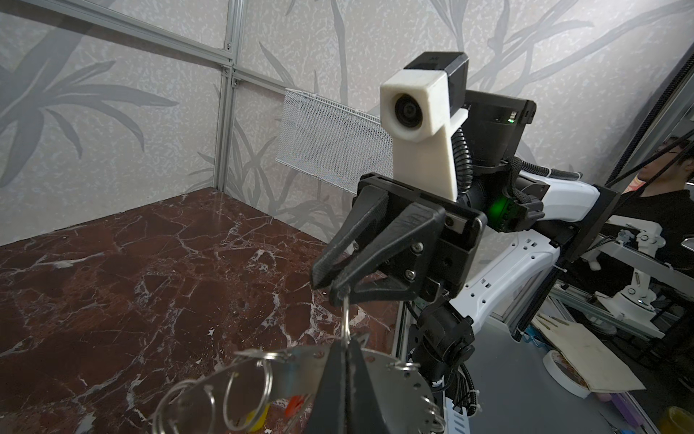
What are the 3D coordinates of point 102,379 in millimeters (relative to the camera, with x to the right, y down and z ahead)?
(-317, 199, 317)

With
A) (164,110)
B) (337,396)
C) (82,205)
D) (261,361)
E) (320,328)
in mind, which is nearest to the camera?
(337,396)

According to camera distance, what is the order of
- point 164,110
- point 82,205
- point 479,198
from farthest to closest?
point 164,110
point 82,205
point 479,198

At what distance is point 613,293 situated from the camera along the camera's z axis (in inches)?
39.50

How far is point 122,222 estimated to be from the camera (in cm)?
56.7

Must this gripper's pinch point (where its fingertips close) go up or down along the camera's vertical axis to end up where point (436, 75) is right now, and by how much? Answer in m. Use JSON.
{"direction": "up", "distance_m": 0.119}

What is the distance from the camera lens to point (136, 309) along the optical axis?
40.7cm

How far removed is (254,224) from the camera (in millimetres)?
733

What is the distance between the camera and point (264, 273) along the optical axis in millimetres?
573

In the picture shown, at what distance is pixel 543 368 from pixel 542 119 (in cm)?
55.7

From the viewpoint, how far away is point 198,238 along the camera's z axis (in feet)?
1.985

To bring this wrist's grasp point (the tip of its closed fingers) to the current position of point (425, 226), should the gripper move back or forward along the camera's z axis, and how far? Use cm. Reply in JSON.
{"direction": "forward", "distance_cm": 5.8}

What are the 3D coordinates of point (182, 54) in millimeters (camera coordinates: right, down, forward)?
(-415, -385, 618)

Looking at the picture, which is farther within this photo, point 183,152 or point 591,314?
point 591,314

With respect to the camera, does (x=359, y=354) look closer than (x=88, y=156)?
Yes

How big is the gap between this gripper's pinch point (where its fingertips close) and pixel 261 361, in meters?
0.032

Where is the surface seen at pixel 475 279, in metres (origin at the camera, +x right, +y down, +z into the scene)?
(0.230, 0.105, 0.432)

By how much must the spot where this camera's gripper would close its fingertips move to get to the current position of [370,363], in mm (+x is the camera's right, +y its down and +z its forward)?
(11, 6, 6)

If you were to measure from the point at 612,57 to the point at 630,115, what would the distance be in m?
0.122

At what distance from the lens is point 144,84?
1.857 ft

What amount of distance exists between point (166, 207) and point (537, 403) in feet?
3.201

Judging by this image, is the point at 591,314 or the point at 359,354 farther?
the point at 591,314

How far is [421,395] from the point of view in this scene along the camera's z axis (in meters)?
0.113

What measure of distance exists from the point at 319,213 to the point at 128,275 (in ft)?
1.622

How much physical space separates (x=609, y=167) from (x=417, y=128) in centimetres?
69.2

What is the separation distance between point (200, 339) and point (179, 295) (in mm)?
103

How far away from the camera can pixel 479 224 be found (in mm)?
158
